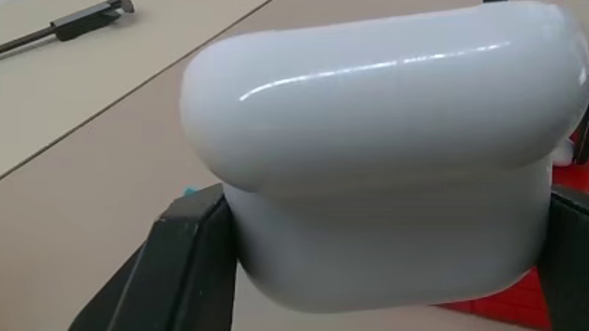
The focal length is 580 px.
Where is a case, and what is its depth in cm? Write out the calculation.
Position in the image: (389, 171)
Edge pixels: (222, 183), (564, 141)
Size in pixels = √((564 - 222)² + (183 - 141)²) = 345 px
True size ≈ 4.3 cm
Distance = focal length · true size / size in pixels = 580 · 4.3 / 345 = 7.2 cm
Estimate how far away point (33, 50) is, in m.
0.51
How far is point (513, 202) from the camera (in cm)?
8.2
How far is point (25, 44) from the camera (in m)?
0.53
